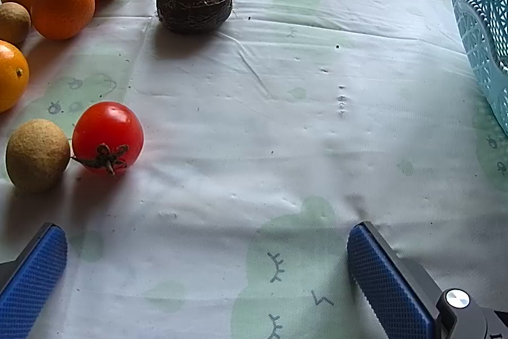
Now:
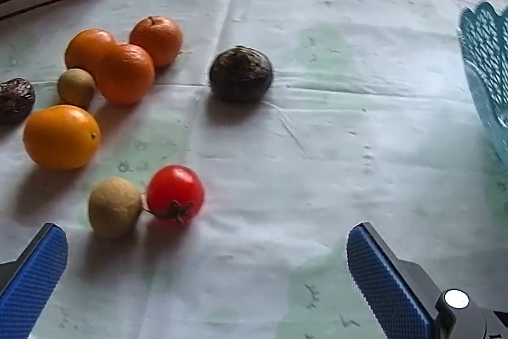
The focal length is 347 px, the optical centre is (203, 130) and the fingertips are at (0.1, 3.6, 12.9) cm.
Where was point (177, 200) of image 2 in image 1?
[107, 143]
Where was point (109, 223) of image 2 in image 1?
[28, 174]
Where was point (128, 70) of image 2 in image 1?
out of view
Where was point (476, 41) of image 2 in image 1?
out of view
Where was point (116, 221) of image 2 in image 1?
[35, 171]
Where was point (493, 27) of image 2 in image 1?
out of view
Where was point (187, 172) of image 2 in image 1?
[122, 110]
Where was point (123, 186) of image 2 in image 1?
[45, 129]
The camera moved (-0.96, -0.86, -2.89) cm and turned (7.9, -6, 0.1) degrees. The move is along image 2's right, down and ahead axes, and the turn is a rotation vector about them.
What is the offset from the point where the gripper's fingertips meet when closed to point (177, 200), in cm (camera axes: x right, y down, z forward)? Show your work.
In image 1: (107, 143)
Lens distortion: small
Without the rotation = (107, 143) rotated by (-7.9, 6, -0.1) degrees = (144, 191)
Shift in x = 144 - 177 = -33 px
Pixels from centre = 144 - 203 = -59 px
Depth = (focal length × move right - pixels from centre × move ahead) / shift = (347 × (-0.96) - (-59) × (-2.89)) / (-33) = (-333.12 - 170.51) / (-33) = -503.63 / (-33) = 15.3 cm
Right of the camera = (x - centre x) × depth / focal length = (177 - 203) × 15.3 / 347 = -1.1 cm
Down from the camera = (y - centre y) × depth / focal length = (200 - 130) × 15.3 / 347 = 3.1 cm
Offset = (right, down, depth) - fingertips = (-1.1, 3.1, 15.3) - (0.1, 3.6, 12.9) = (-1.2, -0.5, 2.4) cm
Is that point where the fingertips would close? no
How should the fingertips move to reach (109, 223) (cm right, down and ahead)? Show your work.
In image 1: (28, 174)
Lens distortion: too large to triangulate
Depth by eye ≈ 14.5 cm
Right of the camera ≈ -4.1 cm
Down from the camera ≈ 4.1 cm
Offset = (right, down, depth) - fingertips = (-4.1, 4.1, 14.5) - (0.1, 3.6, 12.9) = (-4.2, 0.5, 1.6) cm
Is that point where the fingertips would close? maybe
